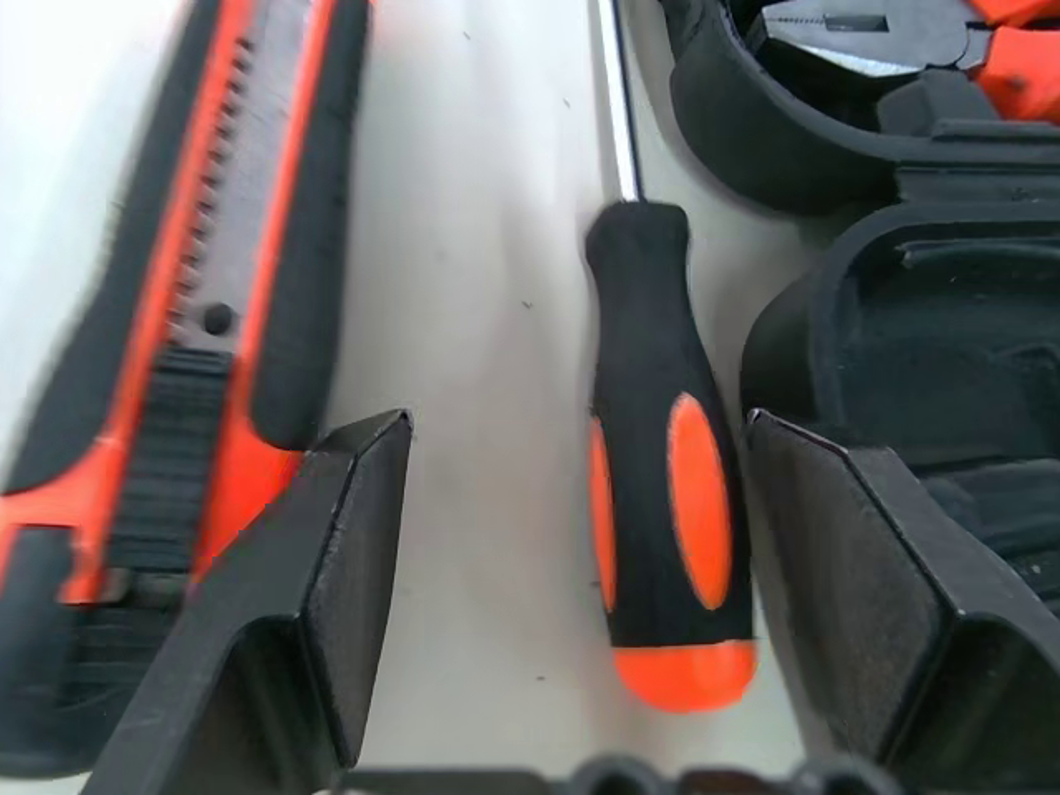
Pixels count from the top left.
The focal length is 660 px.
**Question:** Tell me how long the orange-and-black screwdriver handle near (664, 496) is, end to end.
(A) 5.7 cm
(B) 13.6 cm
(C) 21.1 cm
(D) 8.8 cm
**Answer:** D

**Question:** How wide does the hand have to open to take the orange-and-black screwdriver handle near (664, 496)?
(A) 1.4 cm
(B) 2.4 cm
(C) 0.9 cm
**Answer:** B

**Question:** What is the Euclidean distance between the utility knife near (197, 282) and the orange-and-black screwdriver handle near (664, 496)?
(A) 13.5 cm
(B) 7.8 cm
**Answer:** B

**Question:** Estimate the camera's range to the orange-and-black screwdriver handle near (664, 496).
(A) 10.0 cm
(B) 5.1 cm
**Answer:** A

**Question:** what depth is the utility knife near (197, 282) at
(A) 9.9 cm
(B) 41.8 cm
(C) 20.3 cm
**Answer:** A

